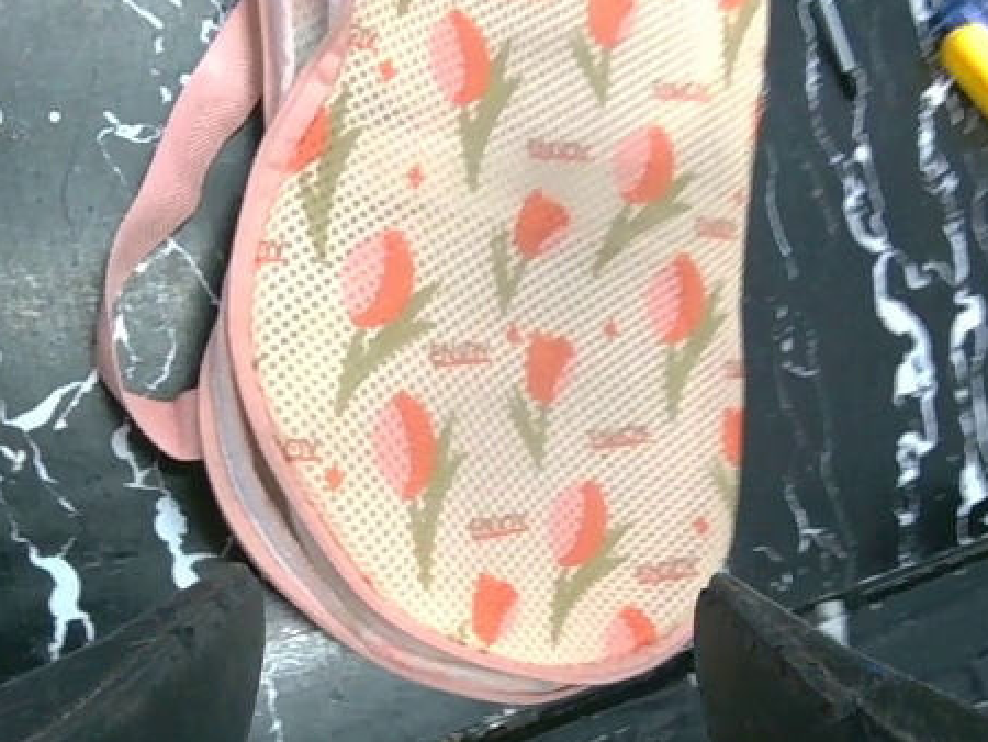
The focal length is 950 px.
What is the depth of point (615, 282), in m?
0.310
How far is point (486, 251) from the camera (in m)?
0.288
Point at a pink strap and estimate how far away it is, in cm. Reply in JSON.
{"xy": [218, 97], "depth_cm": 27.7}
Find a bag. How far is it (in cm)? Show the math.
Location: (457, 420)
Opposite edges: (106, 292), (738, 328)
Size in pixels = sqrt((738 - 106)^2 + (328 - 292)^2) = 633 px
True size ≈ 20.4 cm
Distance from the camera = focal length * true size / size in pixels = 950 * 20.4 / 633 = 30.6 cm
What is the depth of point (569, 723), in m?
0.338
